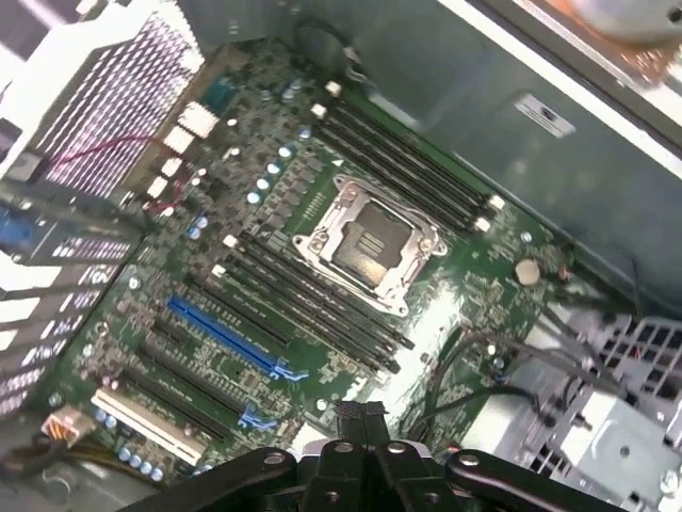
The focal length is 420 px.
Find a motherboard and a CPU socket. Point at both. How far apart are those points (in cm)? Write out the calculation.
Motherboard: at (321, 250), depth ≈ 31.2 cm
CPU socket: at (373, 242), depth ≈ 31.9 cm
Offset in the image plane ≈ 4.0 cm
Depth offset = 31.9 − 31.2 = 0.7 cm
Distance = √(offset in the image plane² + depth offset²) = √(4.0² + 0.7²) = 4.1 cm
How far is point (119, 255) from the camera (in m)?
0.29
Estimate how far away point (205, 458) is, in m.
0.31
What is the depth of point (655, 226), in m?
0.24
